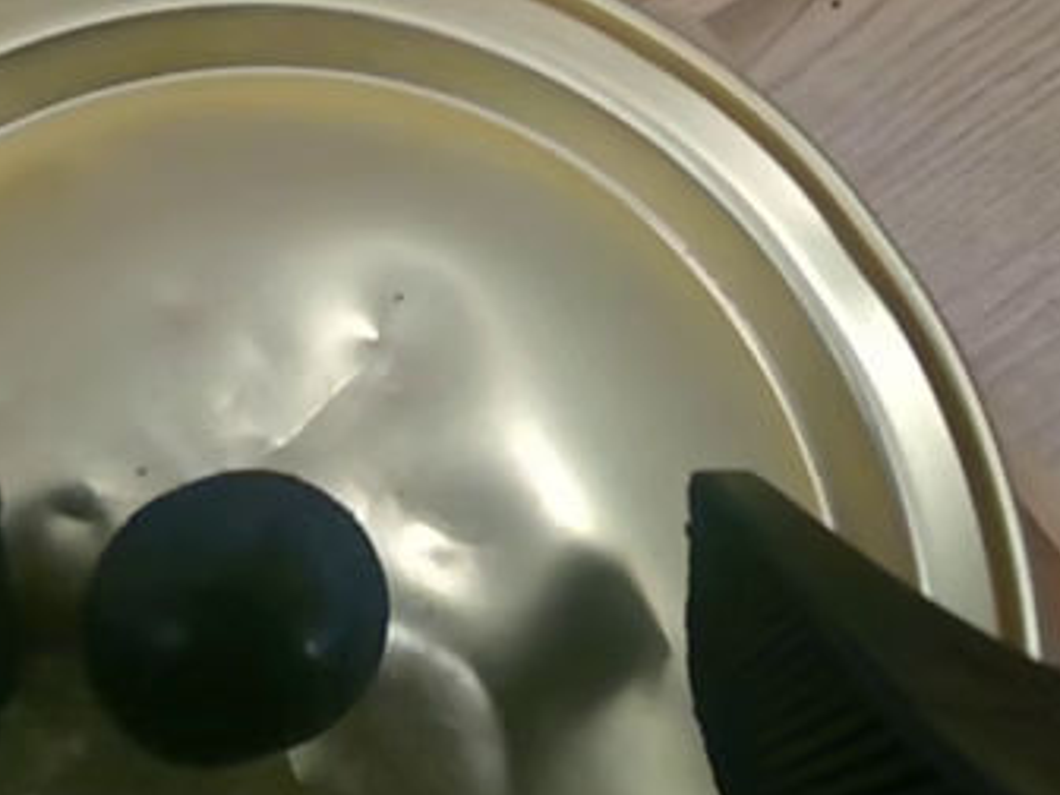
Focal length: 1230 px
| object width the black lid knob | 30 mm |
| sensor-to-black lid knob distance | 119 mm |
